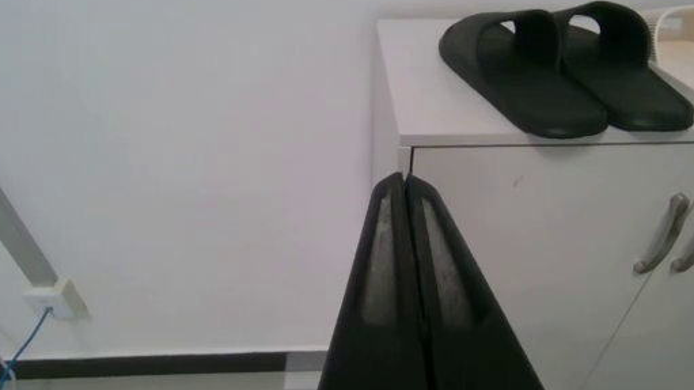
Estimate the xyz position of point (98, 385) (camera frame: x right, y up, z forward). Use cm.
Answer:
(-46.4, -35.5, 82.6)

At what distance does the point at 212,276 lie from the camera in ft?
2.283

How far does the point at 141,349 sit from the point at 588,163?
0.797 metres

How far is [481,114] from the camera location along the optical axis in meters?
0.292

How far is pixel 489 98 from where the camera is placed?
0.305 meters

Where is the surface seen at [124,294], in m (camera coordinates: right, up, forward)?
(-0.357, -0.159, 0.713)

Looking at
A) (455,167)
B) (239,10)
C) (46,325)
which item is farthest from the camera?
(46,325)

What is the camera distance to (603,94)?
0.965 feet

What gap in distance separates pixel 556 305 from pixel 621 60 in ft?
0.693

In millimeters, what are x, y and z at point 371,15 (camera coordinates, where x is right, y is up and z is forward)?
(24, 190, 475)

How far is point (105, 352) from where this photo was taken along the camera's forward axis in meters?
0.804

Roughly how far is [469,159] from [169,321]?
65.5 cm

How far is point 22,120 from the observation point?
1.751 ft

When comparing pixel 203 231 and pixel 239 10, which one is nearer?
pixel 239 10

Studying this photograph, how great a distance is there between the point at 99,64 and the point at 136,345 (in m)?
0.518

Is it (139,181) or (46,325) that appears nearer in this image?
(139,181)

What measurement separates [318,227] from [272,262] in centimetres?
10.0

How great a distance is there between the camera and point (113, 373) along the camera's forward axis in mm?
828

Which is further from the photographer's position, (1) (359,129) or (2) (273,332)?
(2) (273,332)

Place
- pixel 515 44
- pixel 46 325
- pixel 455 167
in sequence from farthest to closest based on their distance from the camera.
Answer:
1. pixel 46 325
2. pixel 515 44
3. pixel 455 167

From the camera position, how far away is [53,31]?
478 mm

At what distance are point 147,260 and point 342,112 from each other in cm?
37.9

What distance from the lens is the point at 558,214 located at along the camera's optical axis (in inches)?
12.52
